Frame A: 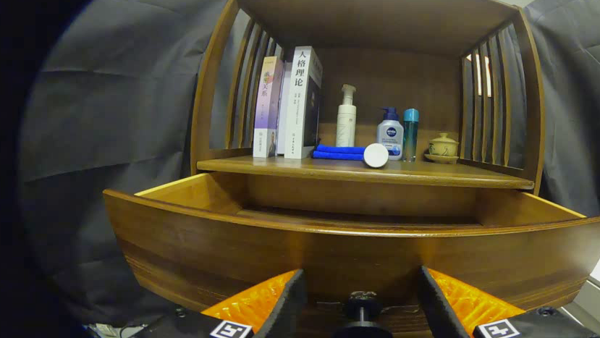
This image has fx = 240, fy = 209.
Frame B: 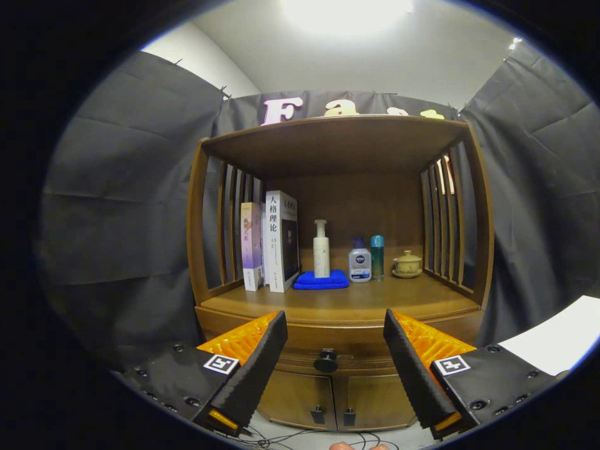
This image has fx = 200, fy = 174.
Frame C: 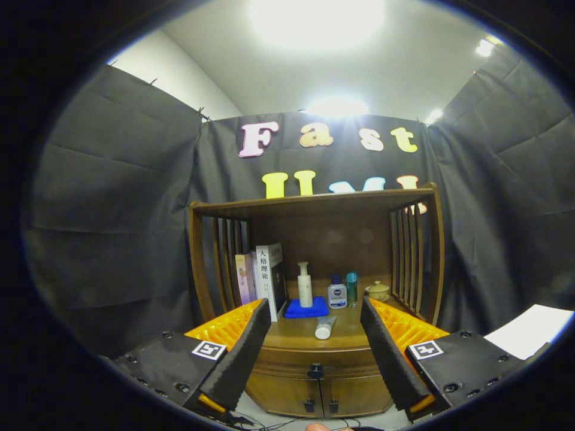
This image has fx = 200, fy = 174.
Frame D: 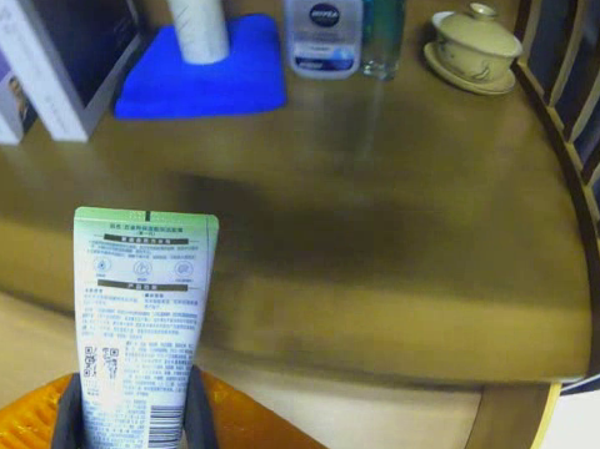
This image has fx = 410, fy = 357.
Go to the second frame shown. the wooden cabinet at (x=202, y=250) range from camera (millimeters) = 386
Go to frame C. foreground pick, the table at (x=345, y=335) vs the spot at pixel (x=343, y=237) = table at (x=345, y=335)
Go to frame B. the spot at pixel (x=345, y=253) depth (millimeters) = 615
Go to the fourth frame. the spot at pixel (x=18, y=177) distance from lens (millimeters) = 260
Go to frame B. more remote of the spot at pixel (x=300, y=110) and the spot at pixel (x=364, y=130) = spot at pixel (x=300, y=110)
